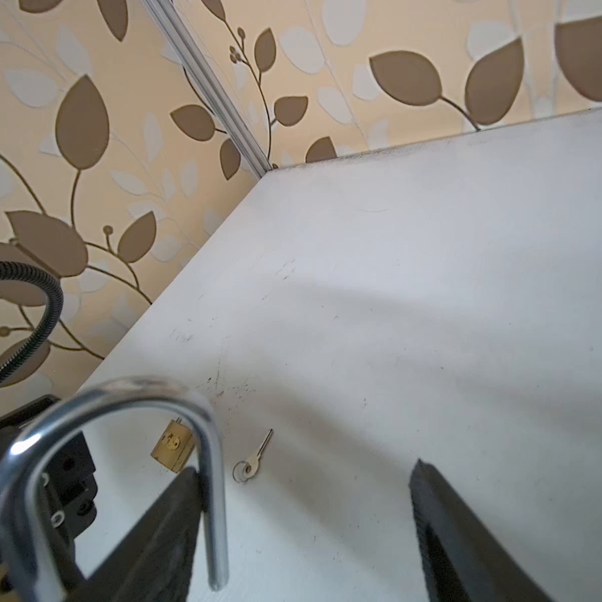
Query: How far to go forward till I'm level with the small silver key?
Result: About 5.7 inches along the axis.
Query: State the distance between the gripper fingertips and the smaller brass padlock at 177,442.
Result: My estimate: 12.3 inches.
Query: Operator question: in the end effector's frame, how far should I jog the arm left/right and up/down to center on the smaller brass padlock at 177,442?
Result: Move 5.3 inches to the left and 8.1 inches down.
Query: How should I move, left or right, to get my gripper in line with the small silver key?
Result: I'm going with left.
